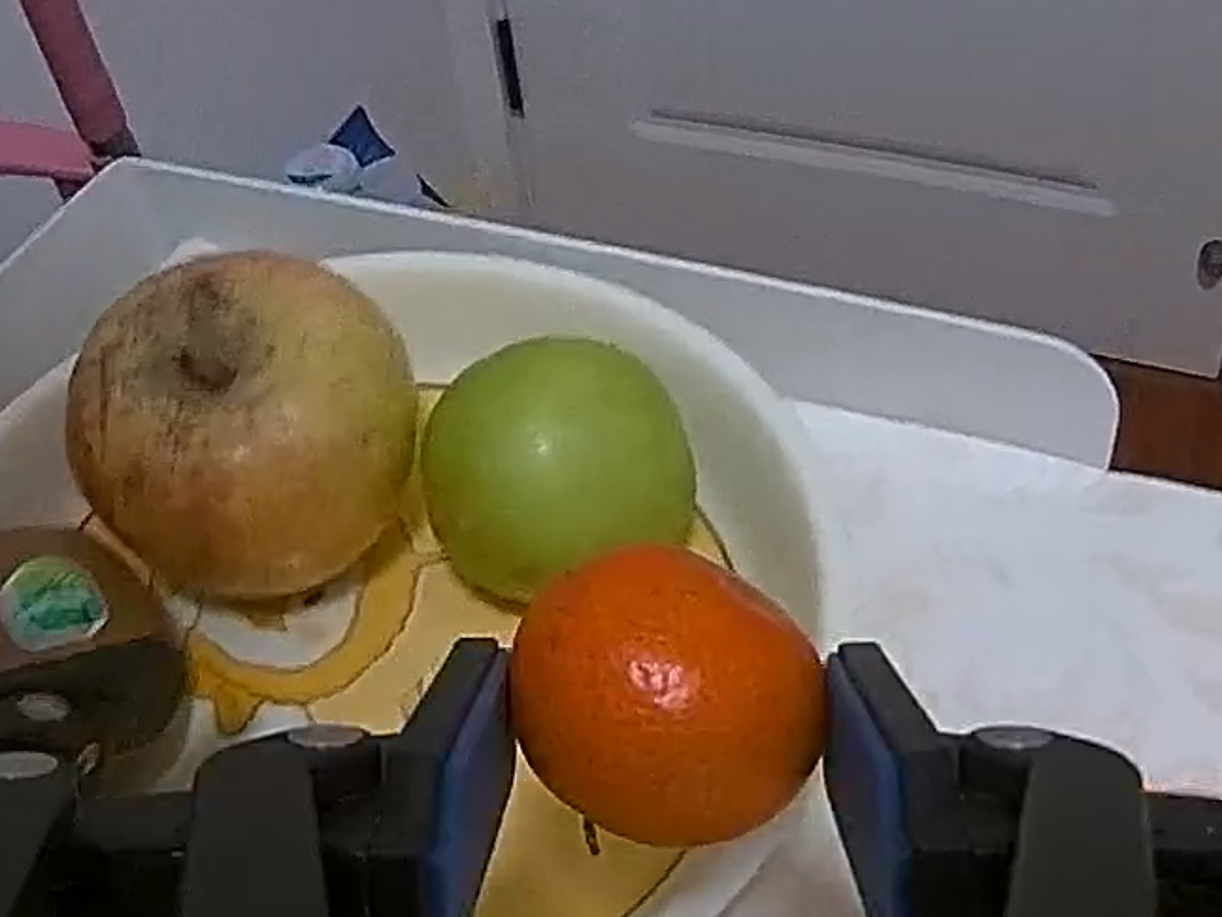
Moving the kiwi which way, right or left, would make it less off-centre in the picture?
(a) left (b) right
(b) right
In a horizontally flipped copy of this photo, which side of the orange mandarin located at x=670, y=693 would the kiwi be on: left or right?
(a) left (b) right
(b) right
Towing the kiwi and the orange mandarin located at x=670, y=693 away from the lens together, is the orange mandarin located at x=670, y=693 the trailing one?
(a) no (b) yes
(b) yes
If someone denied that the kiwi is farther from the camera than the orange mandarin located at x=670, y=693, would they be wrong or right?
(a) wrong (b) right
(a) wrong
